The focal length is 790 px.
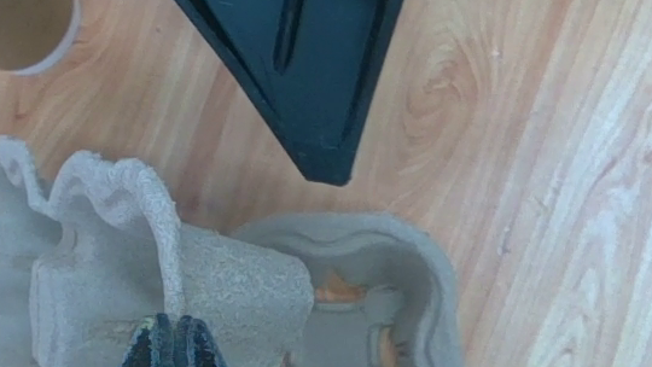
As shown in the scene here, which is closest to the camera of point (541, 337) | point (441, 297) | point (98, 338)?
point (98, 338)

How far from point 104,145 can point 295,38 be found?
231mm

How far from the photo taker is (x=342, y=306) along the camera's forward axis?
0.35 metres

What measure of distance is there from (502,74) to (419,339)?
0.13 m

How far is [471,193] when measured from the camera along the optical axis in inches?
14.30

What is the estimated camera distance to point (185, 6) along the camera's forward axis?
185 mm

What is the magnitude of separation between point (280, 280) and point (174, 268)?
0.04 m

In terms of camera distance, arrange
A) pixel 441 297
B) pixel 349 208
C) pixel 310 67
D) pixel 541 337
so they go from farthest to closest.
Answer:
pixel 349 208, pixel 541 337, pixel 441 297, pixel 310 67

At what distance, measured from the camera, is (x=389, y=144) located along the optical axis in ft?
1.23

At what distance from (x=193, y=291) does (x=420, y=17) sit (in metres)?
0.26

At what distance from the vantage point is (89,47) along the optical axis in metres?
0.41

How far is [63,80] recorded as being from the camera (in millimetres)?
413

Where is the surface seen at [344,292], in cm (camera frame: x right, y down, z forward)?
(0.7, 5.0, 35.9)

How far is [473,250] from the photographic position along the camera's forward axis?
14.05 inches

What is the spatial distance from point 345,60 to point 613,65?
20.6cm

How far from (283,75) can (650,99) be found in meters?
0.22

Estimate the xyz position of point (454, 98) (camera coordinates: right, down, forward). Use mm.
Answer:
(56, -38, 375)

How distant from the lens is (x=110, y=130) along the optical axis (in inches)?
15.78

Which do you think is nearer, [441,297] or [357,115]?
[357,115]

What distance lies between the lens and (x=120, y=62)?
0.41 metres

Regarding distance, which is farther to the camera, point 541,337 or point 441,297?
point 541,337

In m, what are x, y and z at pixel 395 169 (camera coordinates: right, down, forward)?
(0.030, -0.006, 0.371)
